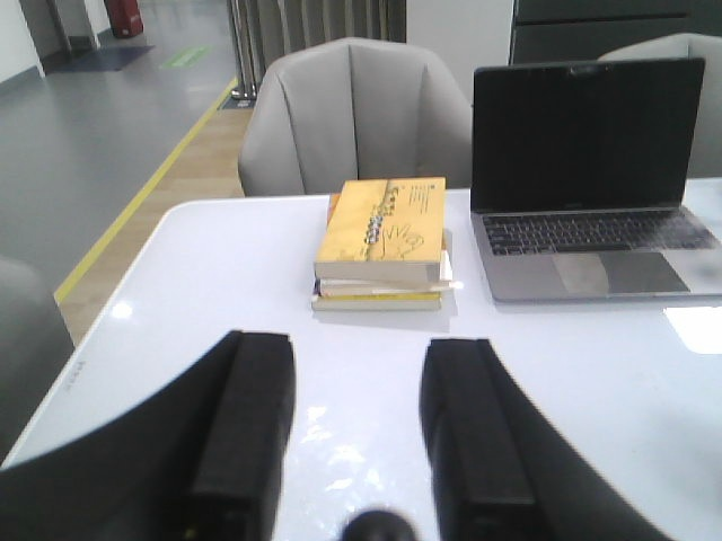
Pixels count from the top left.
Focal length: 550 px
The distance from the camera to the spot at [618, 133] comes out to 0.764 metres.
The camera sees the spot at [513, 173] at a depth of 0.791 metres.
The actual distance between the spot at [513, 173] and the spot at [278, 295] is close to 0.376 metres.
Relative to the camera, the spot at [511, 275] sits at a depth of 0.681 metres.
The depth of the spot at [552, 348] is 0.583 metres.
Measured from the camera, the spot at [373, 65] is 1.119 metres away.
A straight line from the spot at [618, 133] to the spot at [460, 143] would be 0.340 metres long.
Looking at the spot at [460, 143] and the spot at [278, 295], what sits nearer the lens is the spot at [278, 295].
